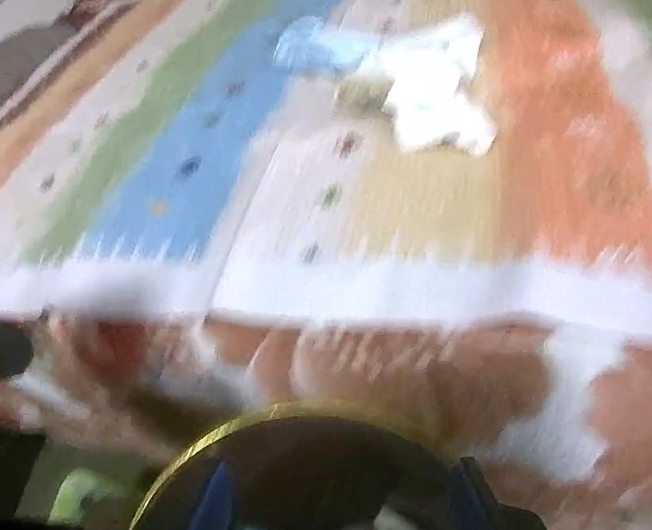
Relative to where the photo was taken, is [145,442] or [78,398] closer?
[78,398]

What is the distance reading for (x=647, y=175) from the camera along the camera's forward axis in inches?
11.54

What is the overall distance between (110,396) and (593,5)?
0.703 meters

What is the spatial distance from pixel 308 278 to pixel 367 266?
0.114 ft

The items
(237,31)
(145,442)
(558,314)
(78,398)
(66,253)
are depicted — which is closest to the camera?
(558,314)

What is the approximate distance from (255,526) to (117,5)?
1.144 meters

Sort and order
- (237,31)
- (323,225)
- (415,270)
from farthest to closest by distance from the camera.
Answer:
(237,31)
(323,225)
(415,270)

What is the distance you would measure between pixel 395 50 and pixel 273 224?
0.238 metres

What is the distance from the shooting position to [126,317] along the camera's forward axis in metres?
0.318

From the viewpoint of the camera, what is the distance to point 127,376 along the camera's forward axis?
0.337m

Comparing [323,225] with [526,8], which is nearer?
[323,225]

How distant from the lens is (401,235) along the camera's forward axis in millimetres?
293

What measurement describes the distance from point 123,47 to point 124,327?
60.9 cm

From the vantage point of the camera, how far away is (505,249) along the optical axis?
266 mm

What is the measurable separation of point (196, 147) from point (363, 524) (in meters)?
0.371

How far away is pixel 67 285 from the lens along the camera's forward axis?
34.7 cm

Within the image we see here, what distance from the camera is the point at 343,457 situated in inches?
13.27

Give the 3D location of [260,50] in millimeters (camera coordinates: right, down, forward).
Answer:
(-76, -255, 539)

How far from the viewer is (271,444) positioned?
0.317m

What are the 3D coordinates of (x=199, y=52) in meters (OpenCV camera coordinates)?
(-0.163, -0.283, 0.588)

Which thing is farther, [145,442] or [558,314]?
[145,442]

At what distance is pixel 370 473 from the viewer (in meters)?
0.353

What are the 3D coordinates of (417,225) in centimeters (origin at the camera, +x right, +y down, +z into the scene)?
(5.5, -2.5, 29.6)
